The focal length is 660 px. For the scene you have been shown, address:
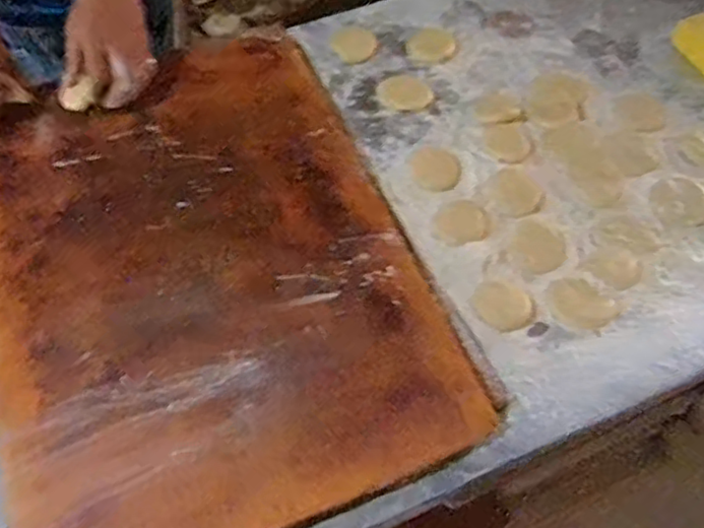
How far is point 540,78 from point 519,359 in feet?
1.304

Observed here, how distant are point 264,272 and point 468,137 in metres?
0.306

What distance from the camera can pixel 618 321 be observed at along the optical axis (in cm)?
67.0

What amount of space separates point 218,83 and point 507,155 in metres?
0.363

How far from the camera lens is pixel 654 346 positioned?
0.652m

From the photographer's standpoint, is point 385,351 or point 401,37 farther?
point 401,37

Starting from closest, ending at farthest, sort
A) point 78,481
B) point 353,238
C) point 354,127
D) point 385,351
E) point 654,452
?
point 78,481 → point 385,351 → point 353,238 → point 354,127 → point 654,452

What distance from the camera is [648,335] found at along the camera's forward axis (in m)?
0.659

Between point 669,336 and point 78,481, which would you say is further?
point 669,336

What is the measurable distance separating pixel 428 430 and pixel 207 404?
0.204 metres

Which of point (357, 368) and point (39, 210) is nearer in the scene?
point (357, 368)

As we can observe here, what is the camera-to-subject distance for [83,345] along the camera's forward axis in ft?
2.098

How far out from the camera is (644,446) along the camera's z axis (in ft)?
4.110

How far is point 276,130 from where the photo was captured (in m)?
0.783

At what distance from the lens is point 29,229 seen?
712 millimetres

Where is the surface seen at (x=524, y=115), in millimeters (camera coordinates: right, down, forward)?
(211, -182, 812)

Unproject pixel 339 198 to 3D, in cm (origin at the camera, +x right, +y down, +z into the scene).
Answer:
(-1.4, -7.3, 73.6)

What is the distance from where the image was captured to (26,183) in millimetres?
746

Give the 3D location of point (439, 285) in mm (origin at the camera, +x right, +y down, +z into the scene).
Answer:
(91, 23, 689)

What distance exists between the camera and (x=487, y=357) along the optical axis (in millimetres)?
652

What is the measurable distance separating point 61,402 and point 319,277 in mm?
272

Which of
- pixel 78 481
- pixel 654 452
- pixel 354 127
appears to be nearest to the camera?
pixel 78 481

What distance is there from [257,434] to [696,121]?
637 millimetres
